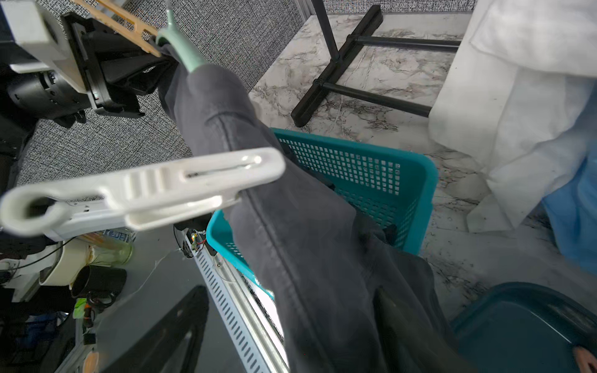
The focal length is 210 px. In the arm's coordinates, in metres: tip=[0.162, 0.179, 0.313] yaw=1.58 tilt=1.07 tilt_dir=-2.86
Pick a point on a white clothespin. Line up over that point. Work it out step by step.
White clothespin: at (161, 190)
Where the gripper would land: (292, 299)
Error right in the picture ≈ -0.016 m
Error up in the picture ≈ 0.025 m
Picture right, in the arm's axes = (cos(yaw), sin(yaw)) = (cos(1.58), sin(1.58)) = (-0.009, 1.000)
Picture up, in the arm's axes = (-sin(yaw), cos(yaw)) = (-1.000, -0.009)
Move = error right * picture right + error up * picture up = -0.016 * (-0.009, 1.000) + 0.025 * (-1.000, -0.009) = (-0.025, -0.016) m
New position = tip + move = (0.162, 0.179) + (-0.025, -0.016) = (0.137, 0.163) m
Length of the move = sqrt((-0.025)^2 + (-0.016)^2) = 0.030 m
Already lined up (within 0.02 m)? 0.030 >= 0.02, so no
